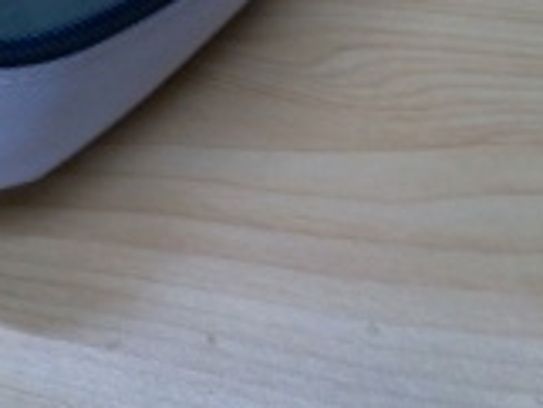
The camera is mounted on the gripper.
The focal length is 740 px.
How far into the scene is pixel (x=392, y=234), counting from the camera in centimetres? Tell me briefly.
Somewhere near 16.9 cm.
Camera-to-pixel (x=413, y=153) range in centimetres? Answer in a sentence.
It's roughly 18.5 cm from the lens.
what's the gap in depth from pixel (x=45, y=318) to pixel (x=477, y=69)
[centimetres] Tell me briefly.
Roughly 5.6 cm farther from the camera.
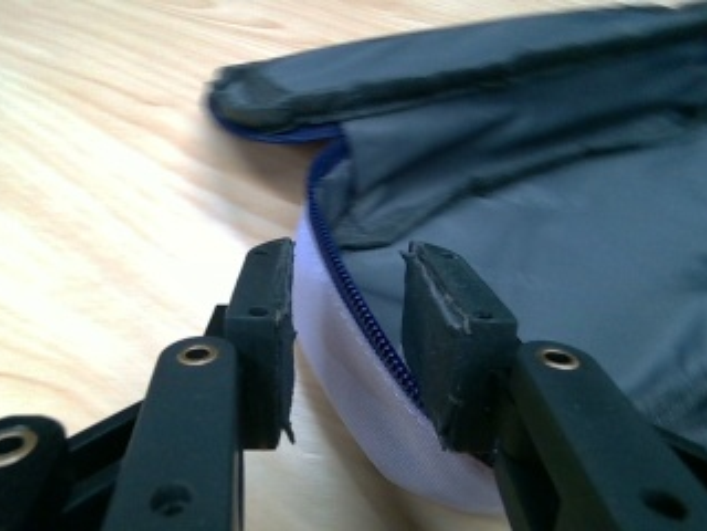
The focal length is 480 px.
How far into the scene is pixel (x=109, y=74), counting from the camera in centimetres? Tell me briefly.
Somewhere near 23.3 cm.
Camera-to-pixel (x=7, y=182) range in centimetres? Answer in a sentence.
It's roughly 18.2 cm from the lens.
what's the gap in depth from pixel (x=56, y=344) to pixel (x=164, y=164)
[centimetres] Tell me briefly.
Roughly 5.3 cm farther from the camera.
